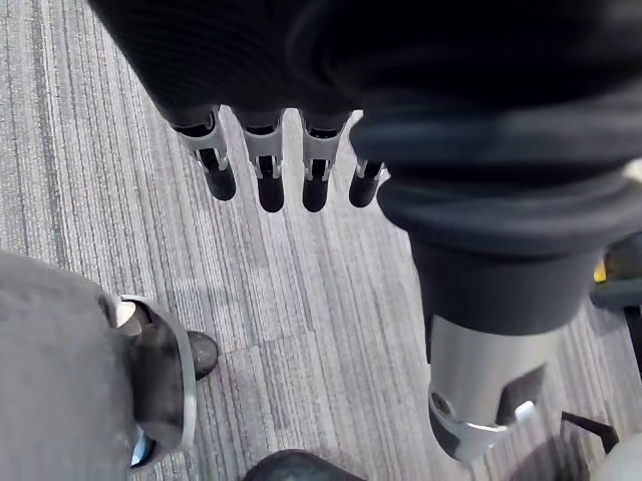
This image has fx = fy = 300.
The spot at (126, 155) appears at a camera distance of 0.39m.
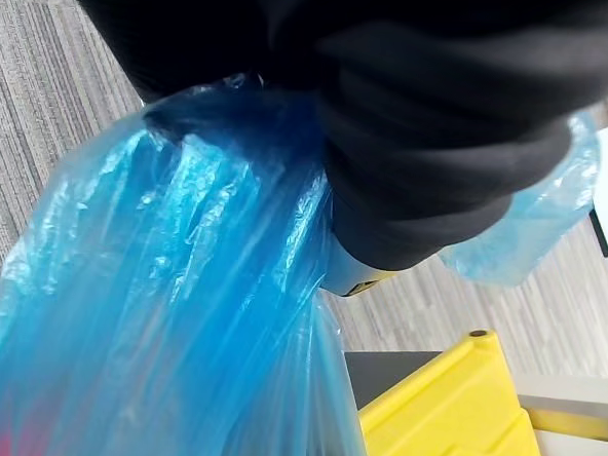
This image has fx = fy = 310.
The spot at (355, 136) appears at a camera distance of 0.06m.
